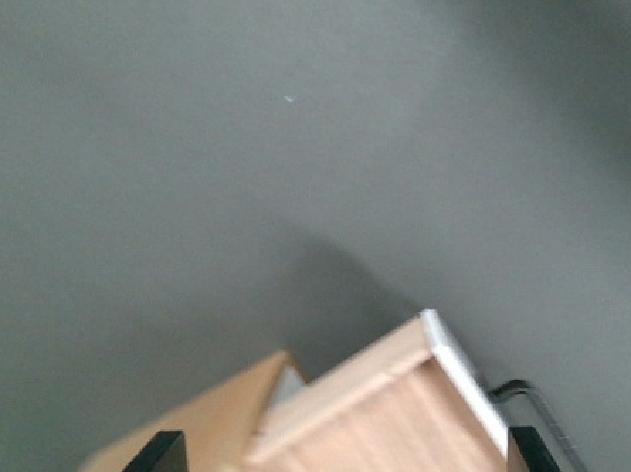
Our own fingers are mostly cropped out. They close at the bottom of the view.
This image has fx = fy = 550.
How far from the camera would you say the drawer at (382, 455) is? Use inches. Reply in plain English. The z-distance from the camera to the drawer at (382, 455) is 18.3 inches.
lateral offset of the drawer at (382, 455) from the gripper fingers? Use inches. Reply in plain English. For the fingers to line up with the drawer at (382, 455), the hand should shift 0.3 inches to the right.
